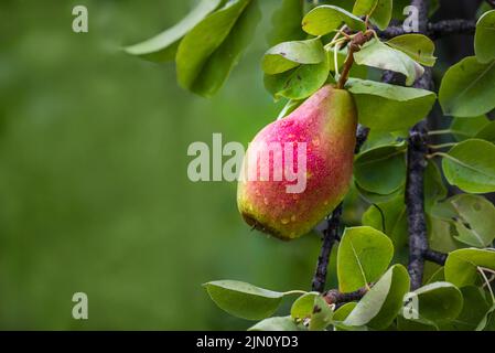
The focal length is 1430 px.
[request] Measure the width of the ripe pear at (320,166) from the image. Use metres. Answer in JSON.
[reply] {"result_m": 0.061}
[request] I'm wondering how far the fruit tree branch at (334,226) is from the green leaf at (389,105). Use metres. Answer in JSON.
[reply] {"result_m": 0.103}
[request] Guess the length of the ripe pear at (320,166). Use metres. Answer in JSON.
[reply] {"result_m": 0.093}
